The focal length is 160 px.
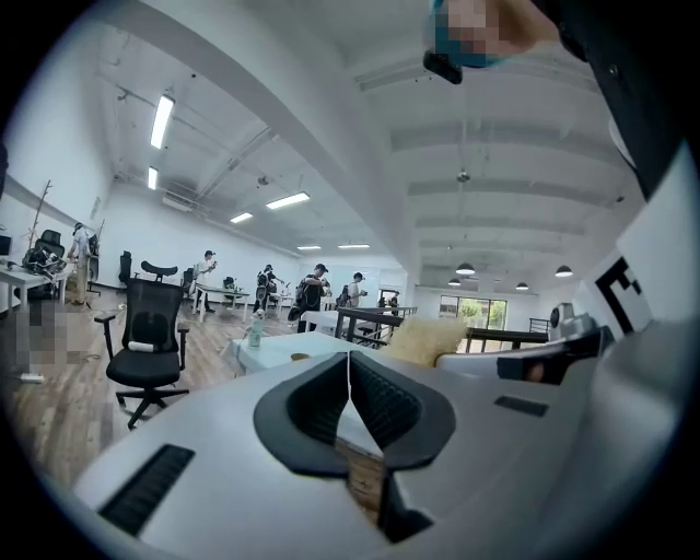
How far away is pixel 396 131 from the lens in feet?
6.412

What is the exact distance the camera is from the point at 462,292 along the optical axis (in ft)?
18.004

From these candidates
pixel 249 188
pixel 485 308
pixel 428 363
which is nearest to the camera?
pixel 428 363

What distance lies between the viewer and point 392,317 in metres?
1.313

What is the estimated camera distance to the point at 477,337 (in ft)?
3.160

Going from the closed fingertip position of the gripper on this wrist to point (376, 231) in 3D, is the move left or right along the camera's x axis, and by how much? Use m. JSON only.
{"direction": "right", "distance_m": 0.426}

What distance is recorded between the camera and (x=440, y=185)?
9.668ft

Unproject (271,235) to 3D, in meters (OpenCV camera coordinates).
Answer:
(-2.811, -1.446, 5.770)

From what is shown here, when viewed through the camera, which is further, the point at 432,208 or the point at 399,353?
the point at 432,208

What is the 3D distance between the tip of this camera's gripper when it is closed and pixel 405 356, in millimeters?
68

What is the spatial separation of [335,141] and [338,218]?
3910 millimetres

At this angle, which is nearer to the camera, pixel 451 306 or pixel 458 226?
pixel 458 226

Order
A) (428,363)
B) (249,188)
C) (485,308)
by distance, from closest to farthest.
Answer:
(428,363) < (249,188) < (485,308)

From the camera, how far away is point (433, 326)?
5.79 inches

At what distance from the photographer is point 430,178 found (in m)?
2.807

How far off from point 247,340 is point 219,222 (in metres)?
5.014

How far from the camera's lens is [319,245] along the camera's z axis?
6.220 meters

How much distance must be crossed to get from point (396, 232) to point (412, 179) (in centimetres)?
128.1

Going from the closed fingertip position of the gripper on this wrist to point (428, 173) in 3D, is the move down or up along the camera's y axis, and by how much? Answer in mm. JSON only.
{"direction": "up", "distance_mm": 1995}

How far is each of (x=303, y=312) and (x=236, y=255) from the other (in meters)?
3.703

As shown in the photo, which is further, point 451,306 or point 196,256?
point 451,306

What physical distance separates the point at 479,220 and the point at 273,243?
6.690 meters

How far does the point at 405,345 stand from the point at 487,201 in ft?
14.583

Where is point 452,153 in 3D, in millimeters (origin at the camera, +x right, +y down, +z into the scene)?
(1745, -2007, 2096)

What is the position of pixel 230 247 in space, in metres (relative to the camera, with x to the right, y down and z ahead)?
(-3.719, -0.847, 4.586)

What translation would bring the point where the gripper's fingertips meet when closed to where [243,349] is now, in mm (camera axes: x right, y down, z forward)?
(-581, 363, 668)

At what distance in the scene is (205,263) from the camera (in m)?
3.280
